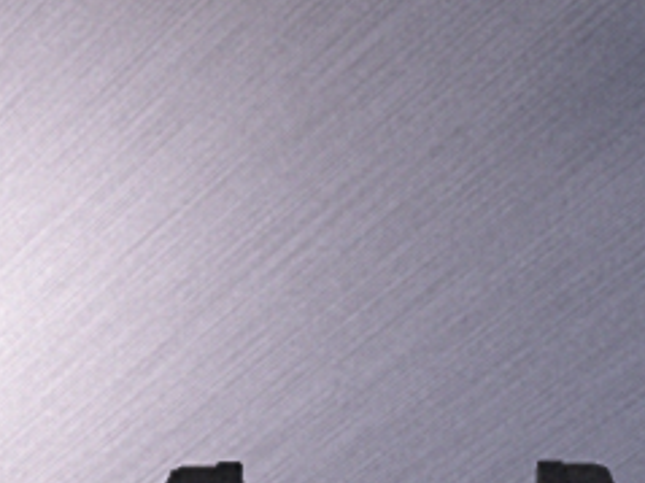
**What depth would a depth sensor at the camera report for point (x=376, y=476), in meters?**
around 0.140 m

**Please compute the straight-line distance between point (x=49, y=252) and point (x=90, y=209). Use meters.**
around 0.009 m

**From point (x=376, y=476), how far is point (x=473, y=155), in meters?**
around 0.052 m

**How much distance separates the camera from point (x=195, y=160), in meters?**
around 0.125 m

**What distance separates point (x=473, y=155) from the camera, in meters?**
around 0.121 m

